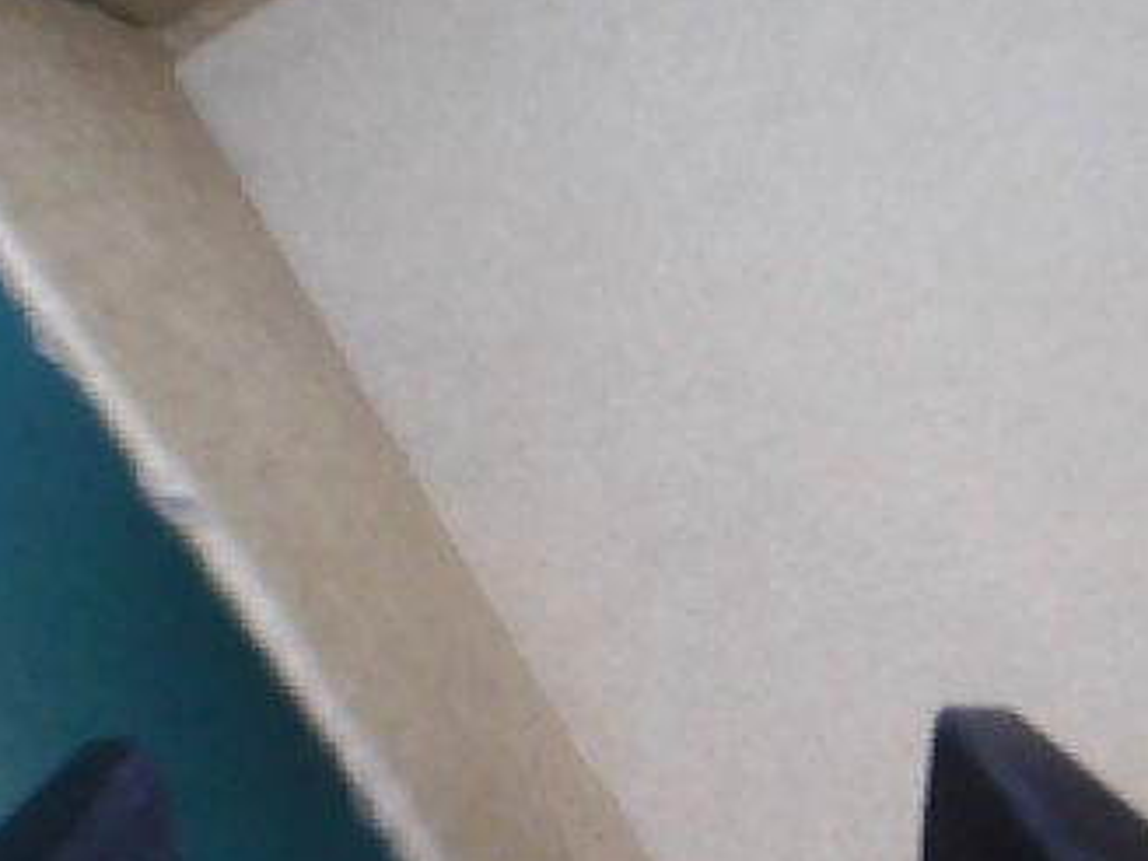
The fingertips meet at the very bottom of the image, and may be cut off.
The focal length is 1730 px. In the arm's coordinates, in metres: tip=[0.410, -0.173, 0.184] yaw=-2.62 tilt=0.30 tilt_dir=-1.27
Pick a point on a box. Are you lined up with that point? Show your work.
Box: at (750, 204)
Spot straight below the gripper: (487, 570)
Offset right in the picture ≈ 0.038 m
Offset up in the picture ≈ 0.048 m
Picture right, in the arm's axes = (cos(yaw), sin(yaw)) = (cos(-2.62), sin(-2.62)) = (-0.867, -0.498)
Picture up, in the arm's axes = (-sin(yaw), cos(yaw)) = (0.498, -0.867)
Move = offset right * picture right + offset up * picture up = 0.038 * (-0.867, -0.498) + 0.048 * (0.498, -0.867) = (-0.009, -0.061) m
New position = tip + move = (0.410, -0.173) + (-0.009, -0.061) = (0.401, -0.234) m
Distance to move = sqrt((-0.009)^2 + (-0.061)^2) = 0.062 m
Lined up (within 0.02 m)? 0.062 >= 0.02, so no
